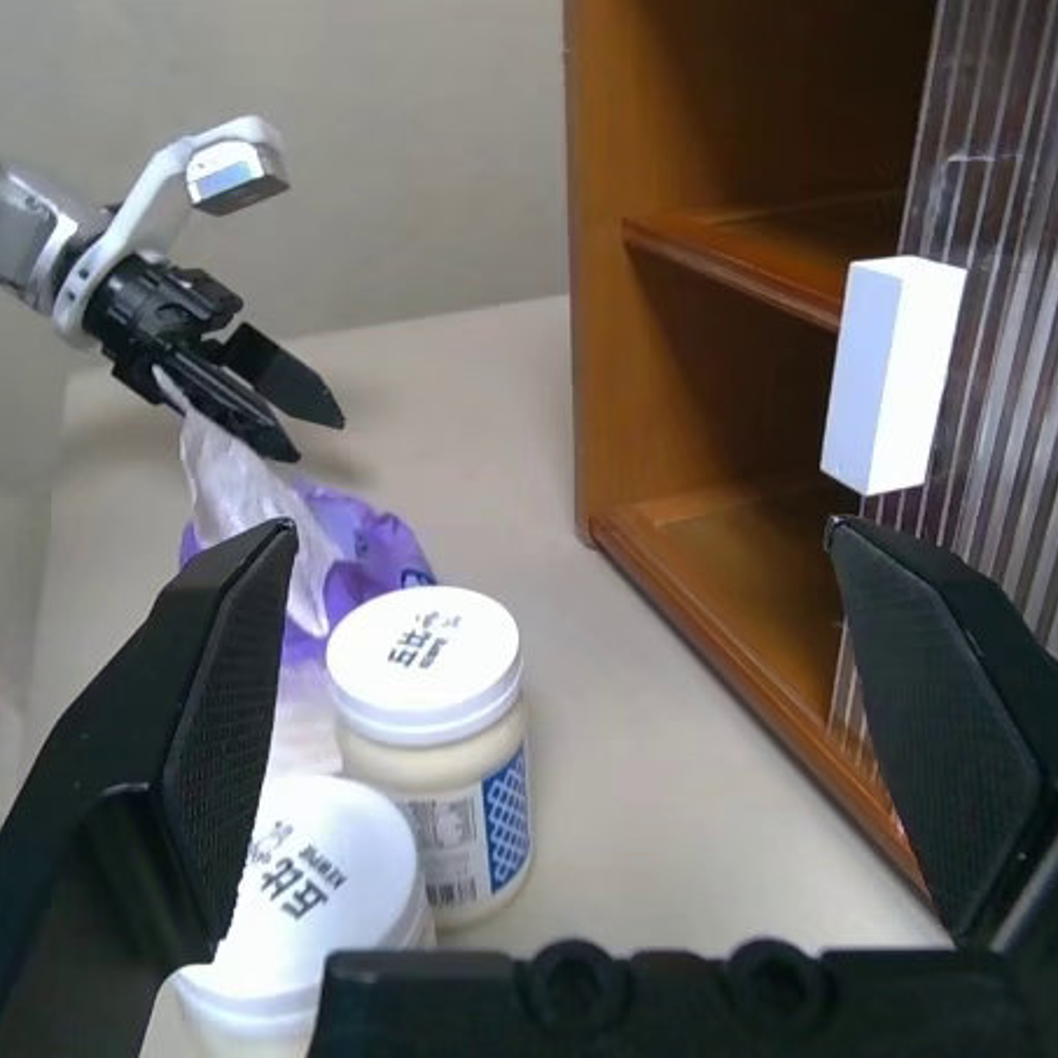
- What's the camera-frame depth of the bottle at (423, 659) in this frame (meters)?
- 0.261 meters.
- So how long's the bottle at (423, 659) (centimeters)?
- 10.5 centimeters.
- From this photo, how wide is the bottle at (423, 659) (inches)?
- 2.0 inches.
